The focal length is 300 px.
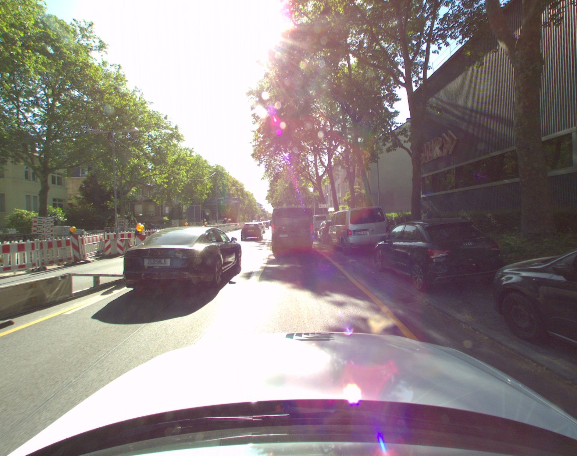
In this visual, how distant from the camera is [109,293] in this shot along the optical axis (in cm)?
683

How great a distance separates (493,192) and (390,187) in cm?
2864

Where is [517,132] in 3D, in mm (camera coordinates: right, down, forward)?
(5585, -2306, 6804)

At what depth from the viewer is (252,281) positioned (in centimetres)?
767

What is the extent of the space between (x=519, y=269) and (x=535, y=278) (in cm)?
29

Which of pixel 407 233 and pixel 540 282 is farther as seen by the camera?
pixel 407 233

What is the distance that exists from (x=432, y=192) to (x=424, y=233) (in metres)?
20.5

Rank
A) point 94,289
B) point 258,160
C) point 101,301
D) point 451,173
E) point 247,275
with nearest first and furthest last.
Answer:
1. point 101,301
2. point 94,289
3. point 247,275
4. point 451,173
5. point 258,160

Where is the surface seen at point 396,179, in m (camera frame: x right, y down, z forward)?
(17.08, -7.54, 45.11)

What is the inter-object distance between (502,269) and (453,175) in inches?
790

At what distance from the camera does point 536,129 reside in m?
6.57

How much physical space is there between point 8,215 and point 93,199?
10.2 metres

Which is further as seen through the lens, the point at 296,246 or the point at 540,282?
the point at 296,246

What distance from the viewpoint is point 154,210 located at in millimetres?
65590

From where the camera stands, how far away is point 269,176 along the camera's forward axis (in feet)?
124

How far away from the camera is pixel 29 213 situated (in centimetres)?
3258

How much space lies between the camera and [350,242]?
11.8 meters

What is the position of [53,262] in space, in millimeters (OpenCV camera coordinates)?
(-8634, 1232, 11521)

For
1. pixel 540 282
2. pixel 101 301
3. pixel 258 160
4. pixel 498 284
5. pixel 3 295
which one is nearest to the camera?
pixel 540 282

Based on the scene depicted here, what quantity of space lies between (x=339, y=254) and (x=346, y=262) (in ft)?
7.58

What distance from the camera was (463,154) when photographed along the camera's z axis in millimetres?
19388

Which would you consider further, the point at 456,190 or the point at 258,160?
the point at 258,160

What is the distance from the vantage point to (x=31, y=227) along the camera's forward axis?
31263mm
